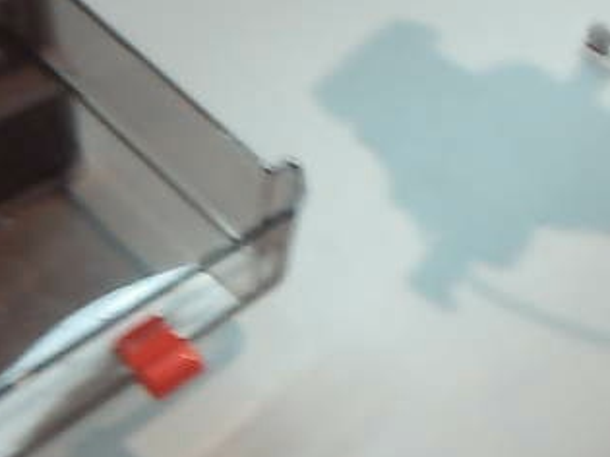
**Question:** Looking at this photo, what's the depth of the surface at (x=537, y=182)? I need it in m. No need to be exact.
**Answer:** 0.41

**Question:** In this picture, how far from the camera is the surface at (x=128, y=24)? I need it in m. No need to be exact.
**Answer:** 0.46

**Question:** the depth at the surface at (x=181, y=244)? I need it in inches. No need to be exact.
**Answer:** 15

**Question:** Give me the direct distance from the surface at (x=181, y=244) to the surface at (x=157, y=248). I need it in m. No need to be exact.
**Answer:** 0.01

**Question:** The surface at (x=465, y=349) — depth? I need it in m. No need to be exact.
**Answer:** 0.35

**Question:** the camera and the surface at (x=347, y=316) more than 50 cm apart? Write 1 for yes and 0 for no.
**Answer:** 0

